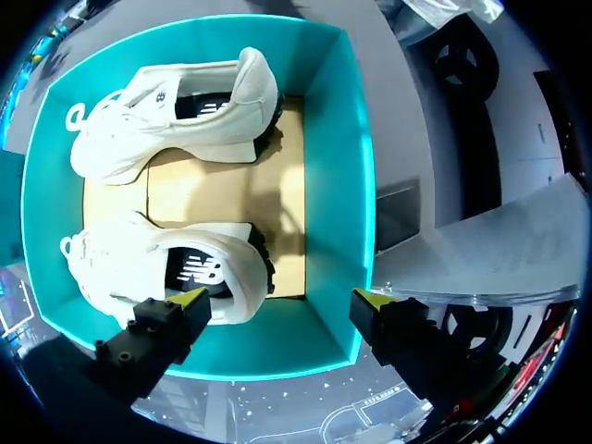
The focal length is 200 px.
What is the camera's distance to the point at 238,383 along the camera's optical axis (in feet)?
0.811

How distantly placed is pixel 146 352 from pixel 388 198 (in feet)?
1.083

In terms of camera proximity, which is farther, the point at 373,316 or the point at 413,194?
the point at 413,194

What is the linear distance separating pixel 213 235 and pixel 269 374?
12.1 centimetres

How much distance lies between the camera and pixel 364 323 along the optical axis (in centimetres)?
8.5

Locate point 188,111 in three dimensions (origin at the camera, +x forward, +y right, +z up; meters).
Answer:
(0.170, -0.112, 0.121)

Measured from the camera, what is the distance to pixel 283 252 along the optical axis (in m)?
0.247

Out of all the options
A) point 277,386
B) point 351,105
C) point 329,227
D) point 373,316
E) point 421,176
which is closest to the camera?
point 373,316

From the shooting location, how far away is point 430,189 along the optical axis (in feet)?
1.018

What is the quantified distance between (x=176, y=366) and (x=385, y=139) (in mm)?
397

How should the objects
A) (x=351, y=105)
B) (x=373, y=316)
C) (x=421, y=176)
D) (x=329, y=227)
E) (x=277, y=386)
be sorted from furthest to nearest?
(x=421, y=176) → (x=277, y=386) → (x=329, y=227) → (x=351, y=105) → (x=373, y=316)

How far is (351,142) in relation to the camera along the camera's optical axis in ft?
0.421

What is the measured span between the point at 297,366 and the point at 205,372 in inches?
2.82

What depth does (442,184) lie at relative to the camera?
32.0 cm

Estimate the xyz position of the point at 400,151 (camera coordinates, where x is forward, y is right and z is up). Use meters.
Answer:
(0.288, 0.193, 0.123)

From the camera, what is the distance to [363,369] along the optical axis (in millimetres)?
300

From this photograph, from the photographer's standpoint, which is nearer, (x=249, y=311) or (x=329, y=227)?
(x=249, y=311)

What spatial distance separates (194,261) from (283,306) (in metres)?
0.119

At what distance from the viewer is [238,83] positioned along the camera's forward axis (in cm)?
11.1

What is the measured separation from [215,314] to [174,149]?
205mm

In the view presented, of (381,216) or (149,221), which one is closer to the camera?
(149,221)

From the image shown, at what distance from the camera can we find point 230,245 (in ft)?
0.485

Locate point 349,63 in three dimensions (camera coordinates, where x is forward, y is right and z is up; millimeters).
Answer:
(114, 48, 127)
